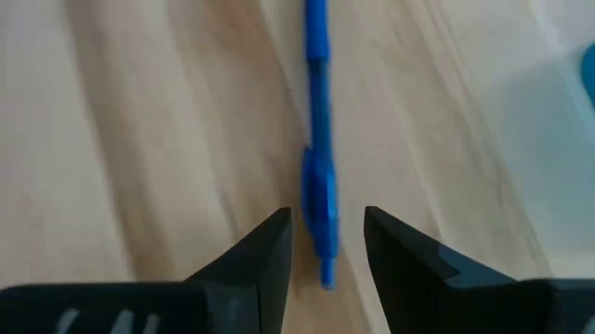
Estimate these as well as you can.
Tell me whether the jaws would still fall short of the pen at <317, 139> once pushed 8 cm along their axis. no
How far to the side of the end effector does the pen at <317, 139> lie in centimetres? left 0.4 cm
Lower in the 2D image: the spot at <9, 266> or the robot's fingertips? the spot at <9, 266>
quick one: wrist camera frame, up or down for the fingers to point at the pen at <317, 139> up
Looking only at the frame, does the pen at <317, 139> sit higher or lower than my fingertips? higher
